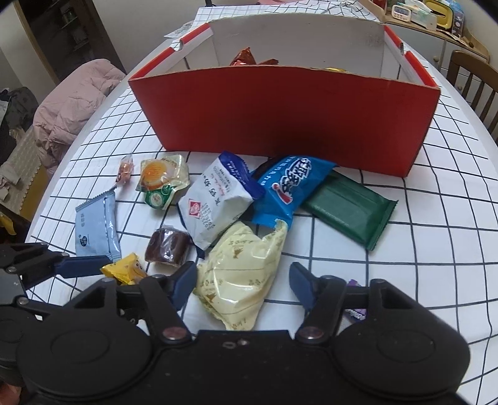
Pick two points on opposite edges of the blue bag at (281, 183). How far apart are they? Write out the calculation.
Real size: about 3.9 cm
Edges: (264, 171), (303, 200)
Apparent size = sqrt((303 - 264)^2 + (200 - 171)^2) = 49 px
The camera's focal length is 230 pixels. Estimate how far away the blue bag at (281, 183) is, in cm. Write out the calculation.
Depth = focal length * real size / apparent size = 230 * 3.9 / 49 = 18.3 cm
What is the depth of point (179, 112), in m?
0.211
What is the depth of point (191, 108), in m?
0.202
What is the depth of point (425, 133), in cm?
14.3
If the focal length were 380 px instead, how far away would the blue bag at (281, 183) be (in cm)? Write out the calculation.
Depth = focal length * real size / apparent size = 380 * 3.9 / 49 = 30.2 cm
